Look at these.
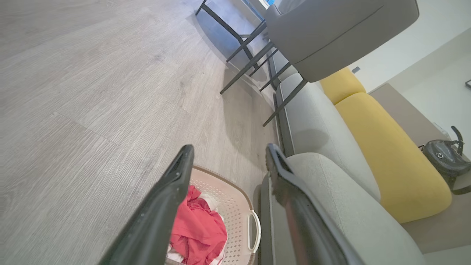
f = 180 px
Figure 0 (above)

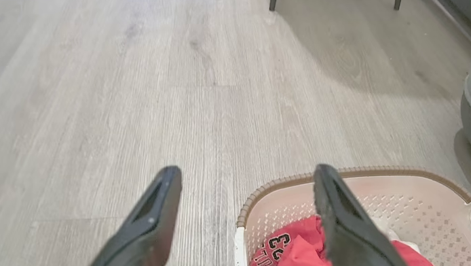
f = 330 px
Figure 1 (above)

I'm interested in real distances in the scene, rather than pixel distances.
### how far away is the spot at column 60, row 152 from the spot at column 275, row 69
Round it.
~48 centimetres.

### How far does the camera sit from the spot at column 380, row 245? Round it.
~7 centimetres.

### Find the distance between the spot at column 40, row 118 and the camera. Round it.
~67 centimetres.

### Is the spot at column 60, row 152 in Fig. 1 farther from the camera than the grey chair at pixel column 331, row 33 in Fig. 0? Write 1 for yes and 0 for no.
0

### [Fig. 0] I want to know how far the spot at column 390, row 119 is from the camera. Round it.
~160 centimetres.

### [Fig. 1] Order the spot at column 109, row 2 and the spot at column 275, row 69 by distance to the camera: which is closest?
The spot at column 275, row 69.

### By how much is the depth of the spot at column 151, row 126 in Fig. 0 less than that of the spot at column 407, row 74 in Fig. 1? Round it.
13 centimetres.

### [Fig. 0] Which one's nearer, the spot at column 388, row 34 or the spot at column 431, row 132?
The spot at column 388, row 34.

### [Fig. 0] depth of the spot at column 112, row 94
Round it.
~61 centimetres.

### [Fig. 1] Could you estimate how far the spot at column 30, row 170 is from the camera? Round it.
~59 centimetres.

